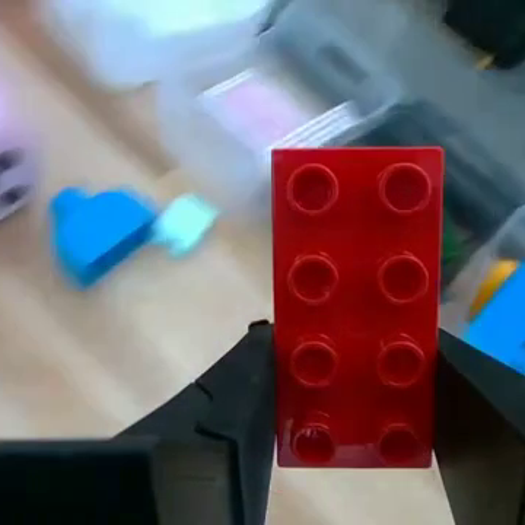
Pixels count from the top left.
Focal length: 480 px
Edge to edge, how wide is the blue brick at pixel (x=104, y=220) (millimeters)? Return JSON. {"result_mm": 66}
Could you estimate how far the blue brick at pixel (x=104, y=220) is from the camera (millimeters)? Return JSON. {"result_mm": 323}
